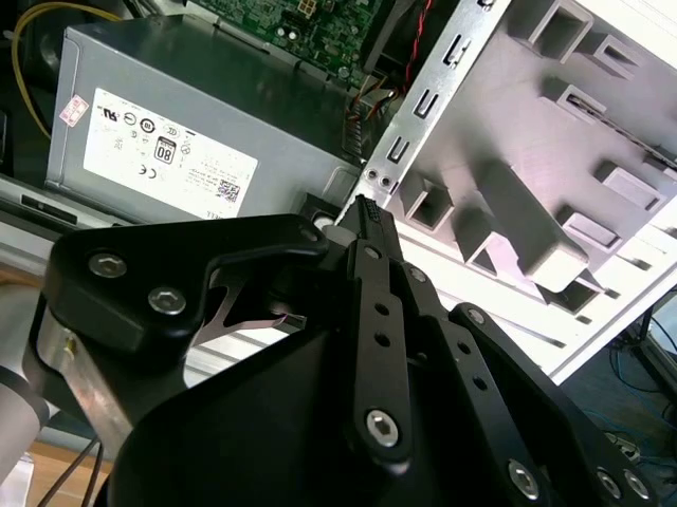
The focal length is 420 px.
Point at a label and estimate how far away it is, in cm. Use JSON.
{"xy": [142, 150], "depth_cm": 19.8}
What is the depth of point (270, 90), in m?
0.23
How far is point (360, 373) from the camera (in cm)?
7.3
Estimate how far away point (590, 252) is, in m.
0.39
